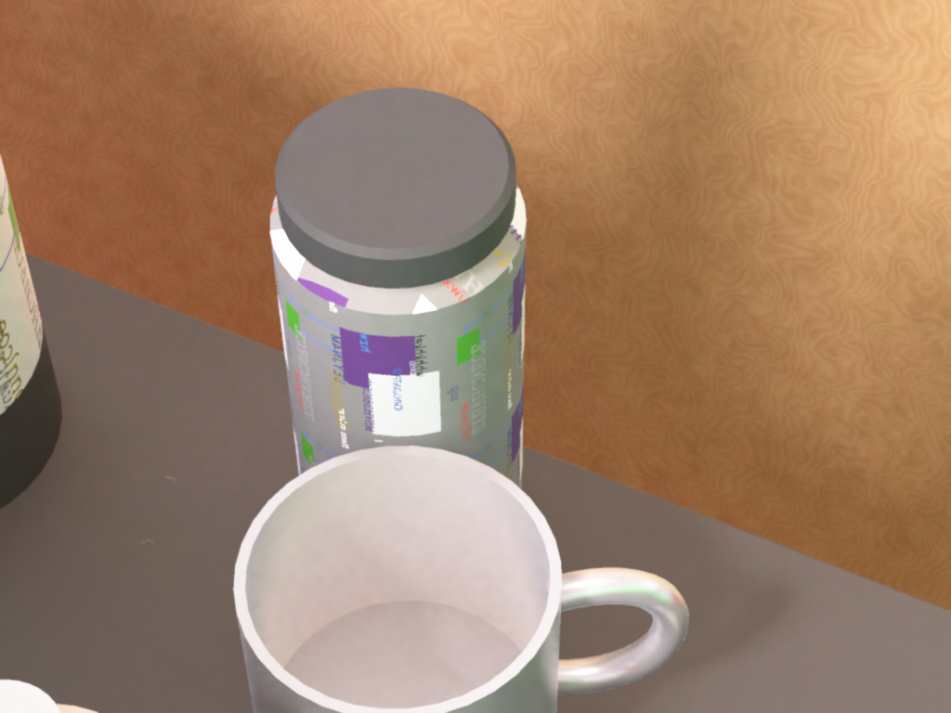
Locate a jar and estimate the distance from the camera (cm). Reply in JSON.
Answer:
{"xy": [401, 279], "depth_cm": 54.9}

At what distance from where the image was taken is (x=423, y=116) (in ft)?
1.879

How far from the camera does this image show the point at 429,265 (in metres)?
0.546

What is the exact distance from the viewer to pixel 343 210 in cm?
55.1

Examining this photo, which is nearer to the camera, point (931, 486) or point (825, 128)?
point (825, 128)

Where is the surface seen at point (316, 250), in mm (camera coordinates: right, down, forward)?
(-41, -27, 550)

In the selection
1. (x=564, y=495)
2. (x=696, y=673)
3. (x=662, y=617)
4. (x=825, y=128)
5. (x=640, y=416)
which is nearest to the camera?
(x=662, y=617)

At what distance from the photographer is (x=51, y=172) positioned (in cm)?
135.4

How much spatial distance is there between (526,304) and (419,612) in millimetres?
592

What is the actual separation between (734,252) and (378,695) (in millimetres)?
536

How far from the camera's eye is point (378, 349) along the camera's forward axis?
56.6 centimetres

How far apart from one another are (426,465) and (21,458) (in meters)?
0.149

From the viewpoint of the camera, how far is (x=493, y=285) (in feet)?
1.846

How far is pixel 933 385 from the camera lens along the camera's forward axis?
111.9 cm

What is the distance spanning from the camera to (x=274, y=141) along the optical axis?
1227 millimetres

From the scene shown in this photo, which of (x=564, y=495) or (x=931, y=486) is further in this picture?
(x=931, y=486)

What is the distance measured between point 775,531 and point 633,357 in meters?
0.147

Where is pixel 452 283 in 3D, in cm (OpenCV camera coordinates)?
(-0.6, -1.9, 55.7)
